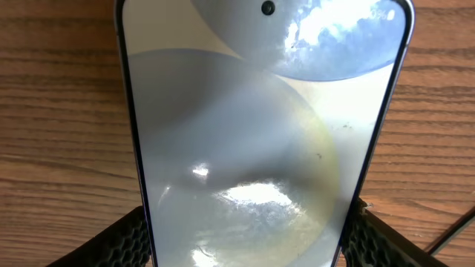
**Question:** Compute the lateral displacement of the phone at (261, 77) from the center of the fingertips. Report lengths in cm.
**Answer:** right: 0.8 cm

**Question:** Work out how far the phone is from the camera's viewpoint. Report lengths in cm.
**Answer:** 6.8 cm

